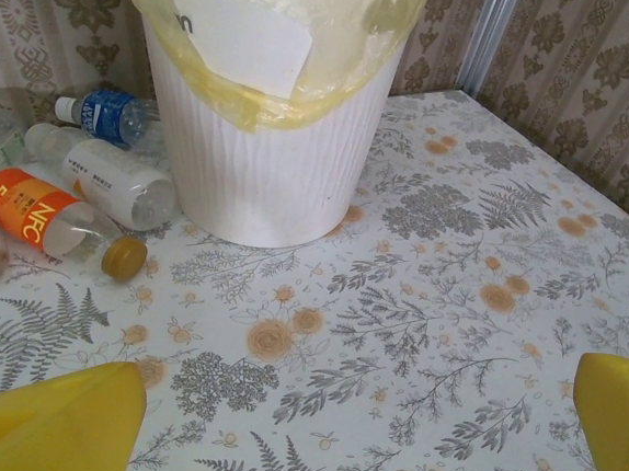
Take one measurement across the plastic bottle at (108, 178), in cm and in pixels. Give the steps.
True size ≈ 18.8 cm
Edges: (26, 133), (171, 214)
Apparent size = sqrt((171 - 26)^2 + (214 - 133)^2) = 166 px
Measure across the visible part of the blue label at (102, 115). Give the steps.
True size ≈ 4.9 cm
Edges: (81, 111), (120, 119)
Apparent size = sqrt((120 - 81)^2 + (119 - 111)^2) = 40 px
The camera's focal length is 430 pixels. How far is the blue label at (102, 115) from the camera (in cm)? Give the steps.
Depth = focal length * true size / apparent size = 430 * 4.9 / 40 = 52.7 cm
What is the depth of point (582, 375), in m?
0.090
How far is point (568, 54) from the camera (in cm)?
76.1
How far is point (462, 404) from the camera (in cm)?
38.2
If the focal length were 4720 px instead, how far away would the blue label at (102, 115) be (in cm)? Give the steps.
Depth = focal length * true size / apparent size = 4720 * 4.9 / 40 = 578.2 cm
